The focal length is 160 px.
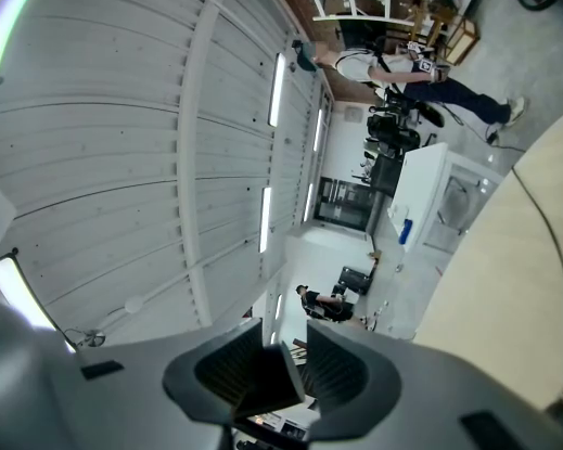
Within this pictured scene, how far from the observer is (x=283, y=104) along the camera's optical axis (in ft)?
9.982

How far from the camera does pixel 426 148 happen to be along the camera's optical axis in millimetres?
765

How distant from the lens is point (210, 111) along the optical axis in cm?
174.0

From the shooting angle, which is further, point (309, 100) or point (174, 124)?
point (309, 100)

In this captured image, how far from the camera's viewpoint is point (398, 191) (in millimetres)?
1266

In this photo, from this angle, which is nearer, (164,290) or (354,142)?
(164,290)

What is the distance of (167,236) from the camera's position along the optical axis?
1.679 meters

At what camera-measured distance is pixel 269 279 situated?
171.53 inches

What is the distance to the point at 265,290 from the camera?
13.222 feet

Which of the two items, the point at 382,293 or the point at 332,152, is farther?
the point at 332,152

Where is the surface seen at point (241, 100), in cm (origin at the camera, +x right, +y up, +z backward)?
(-59.6, 186.3, -210.3)

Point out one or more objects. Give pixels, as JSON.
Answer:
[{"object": "dark grey wedge", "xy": [260, 375]}]

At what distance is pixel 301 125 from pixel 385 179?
3215 mm

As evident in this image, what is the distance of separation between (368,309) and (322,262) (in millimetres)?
1799

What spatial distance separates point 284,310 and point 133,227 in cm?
527.0

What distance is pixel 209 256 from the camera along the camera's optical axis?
92.13 inches

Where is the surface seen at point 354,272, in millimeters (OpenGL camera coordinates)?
(2059, -1331, -4245)

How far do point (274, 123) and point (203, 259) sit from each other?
231.6 cm
